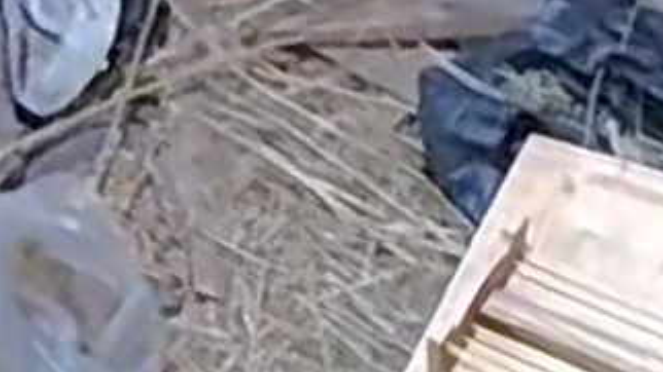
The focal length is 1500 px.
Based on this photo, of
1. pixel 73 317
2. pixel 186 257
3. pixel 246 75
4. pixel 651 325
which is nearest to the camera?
pixel 651 325

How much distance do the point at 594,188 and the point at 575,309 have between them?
0.272 ft

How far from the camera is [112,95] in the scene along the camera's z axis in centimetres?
110.5

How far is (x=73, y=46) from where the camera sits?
3.642 feet

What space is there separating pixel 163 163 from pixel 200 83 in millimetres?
79

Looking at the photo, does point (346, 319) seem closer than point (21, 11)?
Yes

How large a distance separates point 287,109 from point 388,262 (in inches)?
6.51

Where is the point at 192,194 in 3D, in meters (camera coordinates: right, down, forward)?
(-0.100, 0.006, 1.079)

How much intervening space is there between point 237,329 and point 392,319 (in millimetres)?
105

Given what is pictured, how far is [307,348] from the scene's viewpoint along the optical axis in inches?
39.96

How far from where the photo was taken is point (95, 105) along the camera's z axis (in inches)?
43.25

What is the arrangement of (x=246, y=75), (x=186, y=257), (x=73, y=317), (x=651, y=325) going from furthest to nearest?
(x=246, y=75), (x=186, y=257), (x=73, y=317), (x=651, y=325)

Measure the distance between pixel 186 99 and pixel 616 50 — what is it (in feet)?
1.049

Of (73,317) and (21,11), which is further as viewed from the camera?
(21,11)

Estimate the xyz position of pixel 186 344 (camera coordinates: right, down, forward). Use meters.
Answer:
(-0.098, 0.107, 1.015)

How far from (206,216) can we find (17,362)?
17.9 centimetres

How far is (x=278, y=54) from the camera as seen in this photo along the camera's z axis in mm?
1187

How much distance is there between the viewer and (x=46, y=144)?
108.2 cm

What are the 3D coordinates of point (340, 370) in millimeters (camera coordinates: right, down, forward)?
(6, 124, 1004)

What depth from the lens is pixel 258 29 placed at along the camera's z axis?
1.192 meters

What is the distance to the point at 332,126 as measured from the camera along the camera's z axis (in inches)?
44.89

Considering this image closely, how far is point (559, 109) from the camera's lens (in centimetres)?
109.2
